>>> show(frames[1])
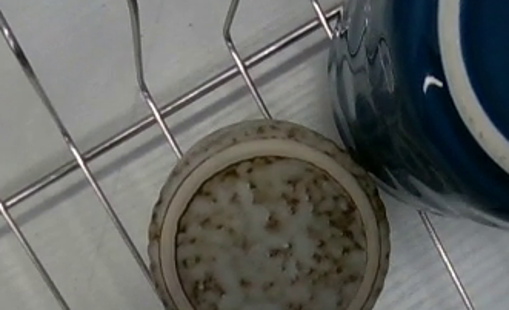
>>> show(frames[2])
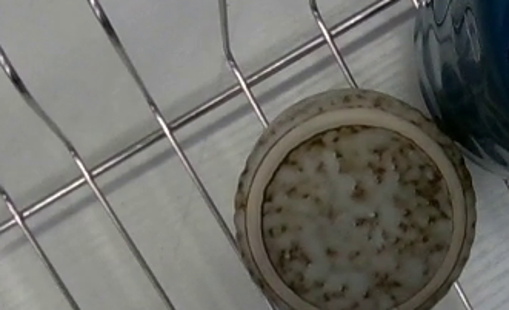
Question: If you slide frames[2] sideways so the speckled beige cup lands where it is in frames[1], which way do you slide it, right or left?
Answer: left

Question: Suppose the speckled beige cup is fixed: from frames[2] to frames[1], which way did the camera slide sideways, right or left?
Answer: right

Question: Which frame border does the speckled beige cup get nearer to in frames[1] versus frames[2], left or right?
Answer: left

